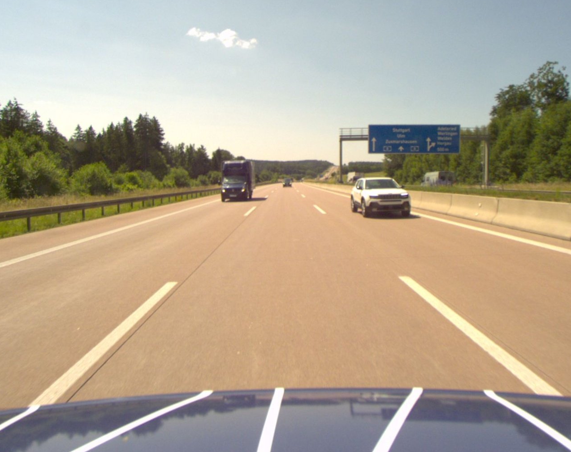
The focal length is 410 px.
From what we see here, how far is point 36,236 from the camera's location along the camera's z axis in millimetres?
13536

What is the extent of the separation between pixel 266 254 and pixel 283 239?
2.26 metres

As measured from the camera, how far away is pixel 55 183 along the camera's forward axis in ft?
157

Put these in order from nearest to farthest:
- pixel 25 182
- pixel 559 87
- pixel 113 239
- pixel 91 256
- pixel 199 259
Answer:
pixel 199 259 < pixel 91 256 < pixel 113 239 < pixel 25 182 < pixel 559 87

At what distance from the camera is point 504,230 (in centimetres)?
1196

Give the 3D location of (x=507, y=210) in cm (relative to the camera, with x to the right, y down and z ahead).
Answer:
(649, -50, 1210)

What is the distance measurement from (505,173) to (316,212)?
203 ft

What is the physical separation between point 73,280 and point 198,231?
253 inches

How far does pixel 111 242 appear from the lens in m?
11.8

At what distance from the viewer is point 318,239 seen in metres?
11.0

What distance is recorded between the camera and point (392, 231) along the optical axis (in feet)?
40.5

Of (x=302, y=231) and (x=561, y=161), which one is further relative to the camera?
(x=561, y=161)

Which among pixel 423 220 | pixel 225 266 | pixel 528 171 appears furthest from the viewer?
pixel 528 171

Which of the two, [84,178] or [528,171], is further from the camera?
[528,171]

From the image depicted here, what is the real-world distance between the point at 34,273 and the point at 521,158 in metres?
72.5

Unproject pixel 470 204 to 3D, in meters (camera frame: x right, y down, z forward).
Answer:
(6.50, -0.79, 14.49)

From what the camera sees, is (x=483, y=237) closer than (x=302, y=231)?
Yes

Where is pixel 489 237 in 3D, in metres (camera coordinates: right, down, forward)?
(5.25, 0.27, 10.74)

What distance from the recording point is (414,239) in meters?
10.9

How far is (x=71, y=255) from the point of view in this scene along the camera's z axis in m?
9.83

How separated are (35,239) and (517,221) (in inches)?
565

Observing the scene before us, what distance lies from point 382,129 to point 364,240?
48.1 m

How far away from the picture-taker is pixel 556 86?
70277 millimetres
